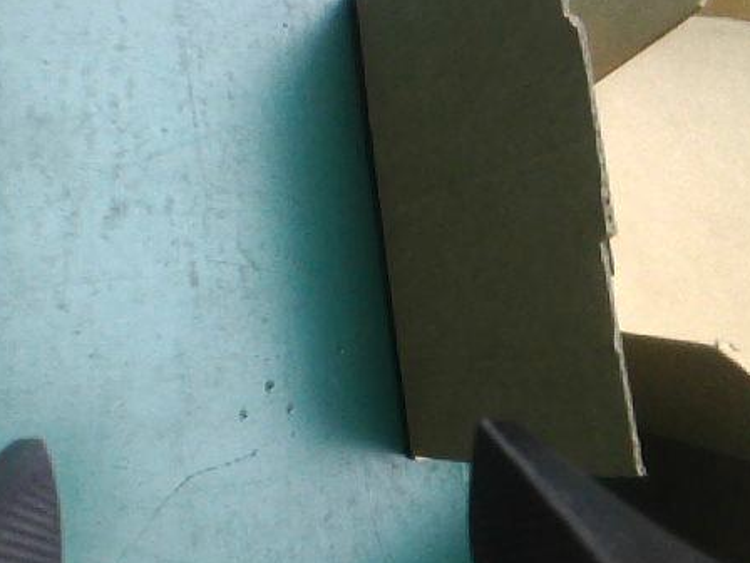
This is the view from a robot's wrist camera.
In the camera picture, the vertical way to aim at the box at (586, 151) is up.
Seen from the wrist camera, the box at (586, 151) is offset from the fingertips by 79 mm right.
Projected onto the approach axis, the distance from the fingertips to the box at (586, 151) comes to 96 mm.
